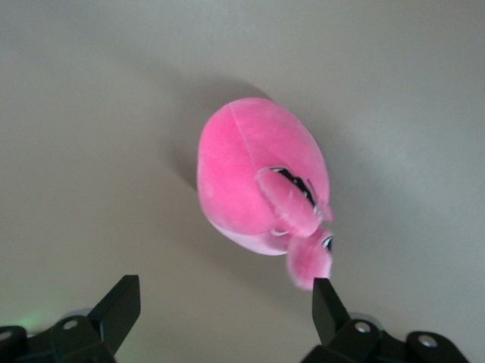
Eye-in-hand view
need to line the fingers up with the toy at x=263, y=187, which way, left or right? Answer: The toy at x=263, y=187? right.
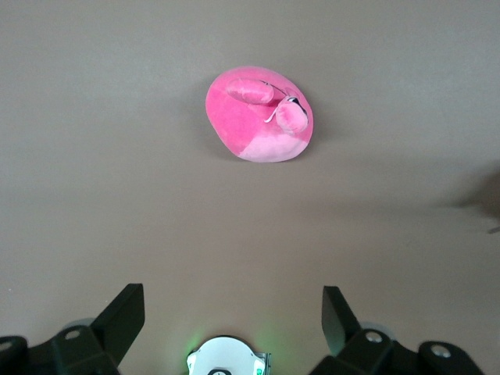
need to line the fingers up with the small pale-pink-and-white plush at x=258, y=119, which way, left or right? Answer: The small pale-pink-and-white plush at x=258, y=119? right.
